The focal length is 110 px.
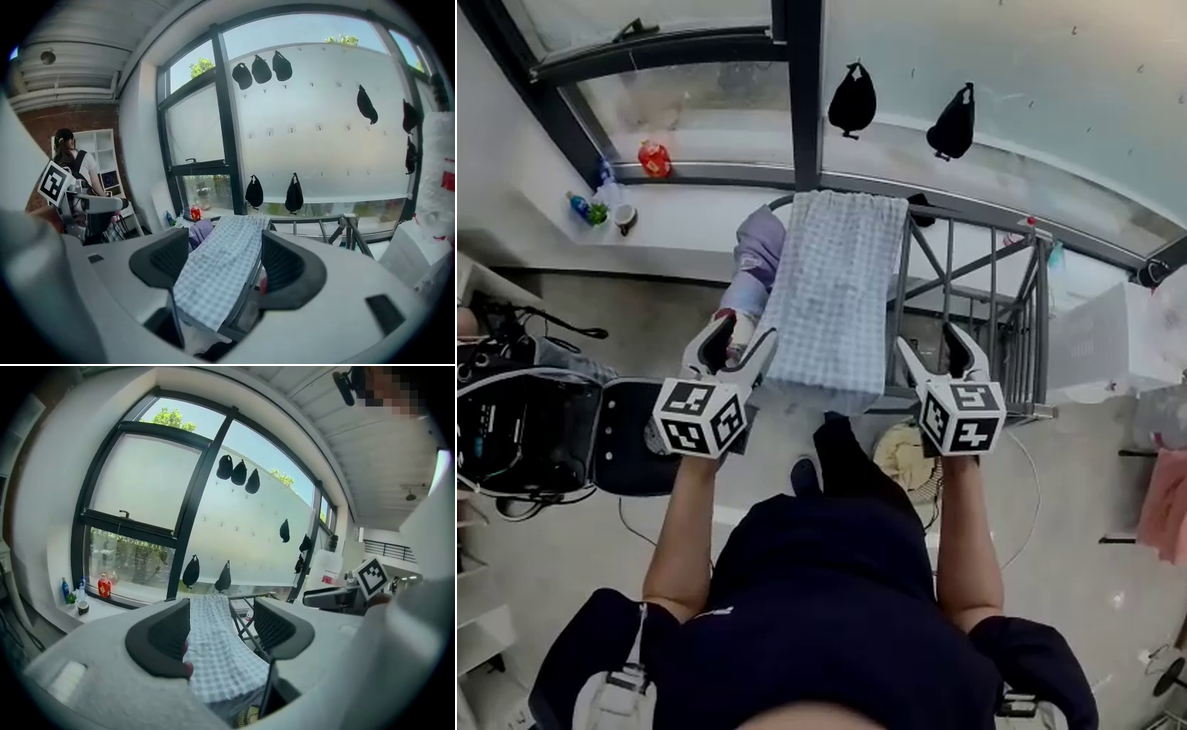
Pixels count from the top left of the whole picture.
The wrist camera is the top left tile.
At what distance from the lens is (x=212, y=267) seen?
27.4 centimetres

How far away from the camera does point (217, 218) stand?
607 millimetres

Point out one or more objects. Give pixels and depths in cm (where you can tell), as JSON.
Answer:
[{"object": "metal drying rack", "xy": [342, 227]}, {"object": "lilac garment", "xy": [201, 231], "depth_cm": 51.0}]

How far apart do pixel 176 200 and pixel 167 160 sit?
53.2 cm

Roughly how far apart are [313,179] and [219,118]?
0.826 m

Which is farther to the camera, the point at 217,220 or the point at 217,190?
the point at 217,190

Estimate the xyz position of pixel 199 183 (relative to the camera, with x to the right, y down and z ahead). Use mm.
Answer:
(-286, 46, 1172)

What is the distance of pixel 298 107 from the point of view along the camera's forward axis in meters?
0.561

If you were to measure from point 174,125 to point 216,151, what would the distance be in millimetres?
654

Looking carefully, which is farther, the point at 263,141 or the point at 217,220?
the point at 263,141

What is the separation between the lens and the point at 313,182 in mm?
639

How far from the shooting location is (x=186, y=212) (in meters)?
1.387

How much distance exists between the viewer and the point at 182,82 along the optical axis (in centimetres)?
92.5

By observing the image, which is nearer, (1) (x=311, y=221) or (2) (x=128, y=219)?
(1) (x=311, y=221)

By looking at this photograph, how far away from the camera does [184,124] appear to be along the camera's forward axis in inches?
39.64

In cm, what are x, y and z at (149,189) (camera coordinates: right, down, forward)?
(-87.1, 11.5, 110.4)

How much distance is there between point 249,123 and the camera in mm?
753

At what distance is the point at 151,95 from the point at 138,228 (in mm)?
1908
